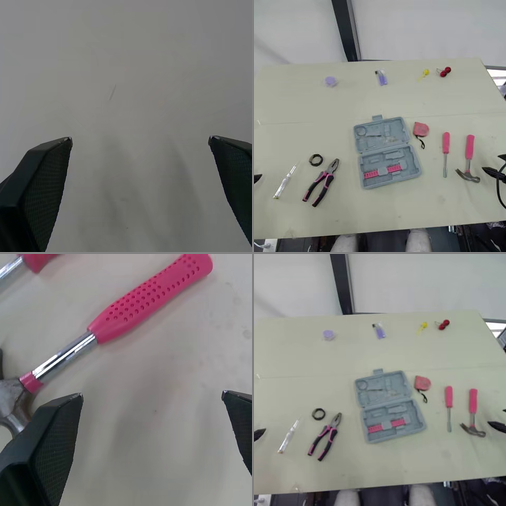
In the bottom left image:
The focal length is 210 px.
* **closest to lens, the spot at (x=157, y=485) or the spot at (x=195, y=297):** the spot at (x=157, y=485)
* **sensor-to-hammer located at (x=122, y=312) distance:** 0.14 meters
* **the spot at (x=154, y=446) depth (from camera):** 0.12 meters
* **which nearer the spot at (x=146, y=460) or the spot at (x=192, y=305):** the spot at (x=146, y=460)
